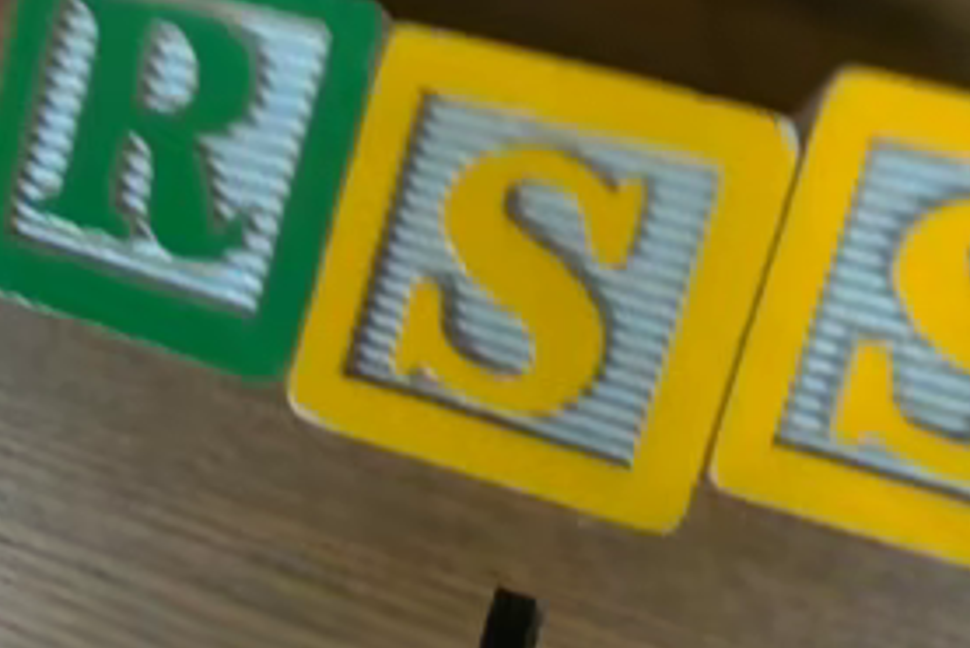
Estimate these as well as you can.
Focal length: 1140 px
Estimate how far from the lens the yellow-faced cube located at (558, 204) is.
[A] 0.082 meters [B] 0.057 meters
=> [A] 0.082 meters
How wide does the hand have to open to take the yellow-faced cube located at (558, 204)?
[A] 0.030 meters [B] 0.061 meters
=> [A] 0.030 meters
